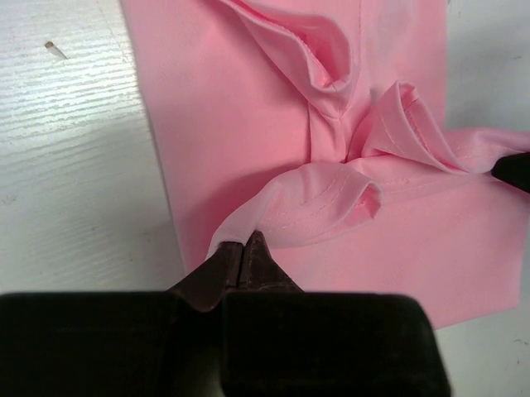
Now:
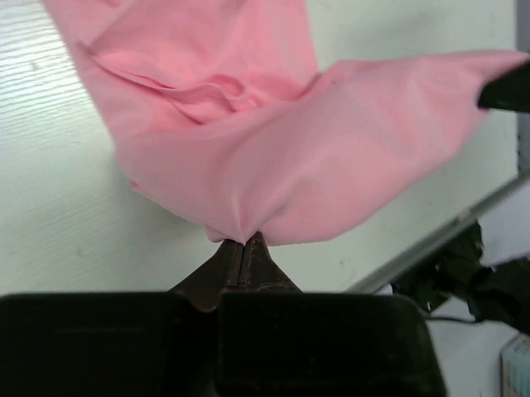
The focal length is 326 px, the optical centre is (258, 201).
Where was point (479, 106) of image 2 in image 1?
moved
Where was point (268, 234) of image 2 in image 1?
moved
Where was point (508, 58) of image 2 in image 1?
out of view
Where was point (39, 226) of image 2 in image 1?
out of view
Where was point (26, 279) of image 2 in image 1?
out of view
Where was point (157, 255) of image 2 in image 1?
out of view
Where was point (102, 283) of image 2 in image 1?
out of view
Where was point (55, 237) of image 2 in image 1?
out of view
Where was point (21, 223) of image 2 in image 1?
out of view
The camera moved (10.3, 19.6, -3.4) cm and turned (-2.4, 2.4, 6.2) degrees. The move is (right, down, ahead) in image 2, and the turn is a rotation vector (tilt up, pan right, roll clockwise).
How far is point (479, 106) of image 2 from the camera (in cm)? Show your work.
Match in image 1: it moved, so can't triangulate
Estimated depth ≈ 19.4 cm
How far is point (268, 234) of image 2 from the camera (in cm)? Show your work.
Match in image 1: it moved, so can't triangulate
Estimated depth ≈ 15.0 cm
